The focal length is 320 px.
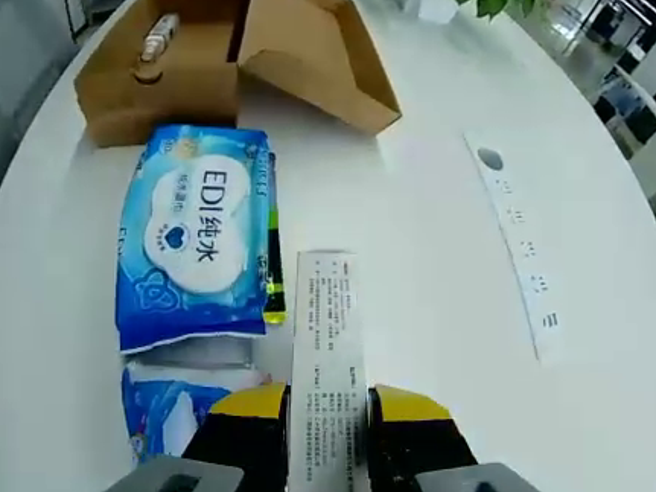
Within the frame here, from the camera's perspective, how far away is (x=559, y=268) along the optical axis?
313 mm

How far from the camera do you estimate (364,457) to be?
89 mm

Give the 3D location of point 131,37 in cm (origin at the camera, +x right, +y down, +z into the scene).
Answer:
(-24.1, -25.3, 27.7)

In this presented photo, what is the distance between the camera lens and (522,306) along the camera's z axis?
279 millimetres

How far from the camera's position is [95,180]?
244 millimetres

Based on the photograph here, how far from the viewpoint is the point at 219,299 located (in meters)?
0.193

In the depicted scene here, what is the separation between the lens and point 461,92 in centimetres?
43.2

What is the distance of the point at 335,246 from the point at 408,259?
0.066m

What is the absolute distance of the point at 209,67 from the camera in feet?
0.698

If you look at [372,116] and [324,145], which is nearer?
[372,116]

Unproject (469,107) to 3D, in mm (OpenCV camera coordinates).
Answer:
(212, -205, 415)

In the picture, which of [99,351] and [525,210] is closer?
[99,351]

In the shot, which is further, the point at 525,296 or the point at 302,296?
the point at 525,296

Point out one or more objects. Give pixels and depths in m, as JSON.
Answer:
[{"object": "shoe box", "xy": [218, 49], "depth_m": 0.359}, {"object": "folded printed slip", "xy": [328, 376], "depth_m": 0.110}]

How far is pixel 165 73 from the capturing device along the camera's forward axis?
0.677ft

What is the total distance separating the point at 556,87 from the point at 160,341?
3.073ft

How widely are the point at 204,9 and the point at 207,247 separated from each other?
417 millimetres

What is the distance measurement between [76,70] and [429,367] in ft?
1.870
